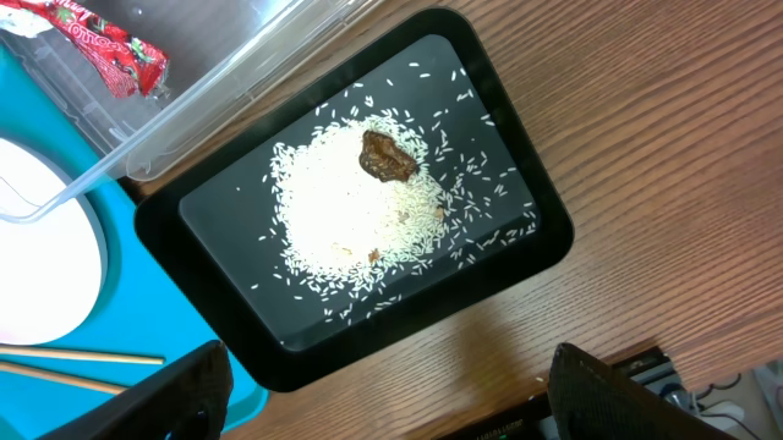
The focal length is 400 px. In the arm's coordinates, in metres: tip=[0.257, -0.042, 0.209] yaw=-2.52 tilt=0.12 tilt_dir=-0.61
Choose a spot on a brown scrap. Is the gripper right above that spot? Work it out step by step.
Brown scrap: pixel (387, 163)
Where the gripper would land: (400, 180)
Offset right in the picture ≈ -0.010 m
Offset up in the picture ≈ 0.012 m
Picture right, in the arm's axes = (cos(yaw), sin(yaw)) = (cos(-2.52), sin(-2.52)) = (-0.813, -0.582)
Picture up, in the arm's axes = (-sin(yaw), cos(yaw)) = (0.582, -0.813)
Move = offset right × picture right + offset up × picture up = -0.010 × (-0.813, -0.582) + 0.012 × (0.582, -0.813) = (0.015, -0.004) m
New position = tip + move = (0.257, -0.042) + (0.015, -0.004) = (0.272, -0.046) m
Distance to move = √(0.015² + (-0.004)²) = 0.016 m
Lined up (within 0.02 m)? 0.016 < 0.02, so yes
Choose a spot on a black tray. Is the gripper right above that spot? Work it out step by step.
Black tray: pixel (202, 220)
Where the gripper would land: (400, 180)
Offset right in the picture ≈ -0.161 m
Offset up in the picture ≈ -0.040 m
Picture right, in the arm's axes = (cos(yaw), sin(yaw)) = (cos(-2.52), sin(-2.52)) = (-0.813, -0.582)
Picture up, in the arm's axes = (-sin(yaw), cos(yaw)) = (0.582, -0.813)
Move = offset right × picture right + offset up × picture up = -0.161 × (-0.813, -0.582) + (-0.040) × (0.582, -0.813) = (0.108, 0.126) m
New position = tip + move = (0.257, -0.042) + (0.108, 0.126) = (0.365, 0.084) m
Distance to move = √(0.108² + 0.126²) = 0.166 m
Lined up (within 0.02 m)? 0.166 ≥ 0.02, so no
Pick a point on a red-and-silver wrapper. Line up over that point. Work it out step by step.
Red-and-silver wrapper: pixel (129, 61)
Where the gripper would land: (400, 180)
Offset right in the picture ≈ -0.168 m
Offset up in the picture ≈ 0.078 m
Picture right, in the arm's axes = (cos(yaw), sin(yaw)) = (cos(-2.52), sin(-2.52)) = (-0.813, -0.582)
Picture up, in the arm's axes = (-sin(yaw), cos(yaw)) = (0.582, -0.813)
Move = offset right × picture right + offset up × picture up = -0.168 × (-0.813, -0.582) + 0.078 × (0.582, -0.813) = (0.182, 0.034) m
New position = tip + move = (0.257, -0.042) + (0.182, 0.034) = (0.439, -0.008) m
Distance to move = √(0.182² + 0.034²) = 0.185 m
Lined up before moving (within 0.02 m)? 0.185 ≥ 0.02, so no
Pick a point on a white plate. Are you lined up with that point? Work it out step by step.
White plate: pixel (53, 249)
Where the gripper would land: (400, 180)
Offset right in the picture ≈ -0.295 m
Offset up in the picture ≈ -0.068 m
Picture right, in the arm's axes = (cos(yaw), sin(yaw)) = (cos(-2.52), sin(-2.52)) = (-0.813, -0.582)
Picture up, in the arm's axes = (-sin(yaw), cos(yaw)) = (0.582, -0.813)
Move = offset right × picture right + offset up × picture up = -0.295 × (-0.813, -0.582) + (-0.068) × (0.582, -0.813) = (0.200, 0.227) m
New position = tip + move = (0.257, -0.042) + (0.200, 0.227) = (0.457, 0.185) m
Distance to move = √(0.200² + 0.227²) = 0.303 m
Lined up (within 0.02 m)? 0.303 ≥ 0.02, so no
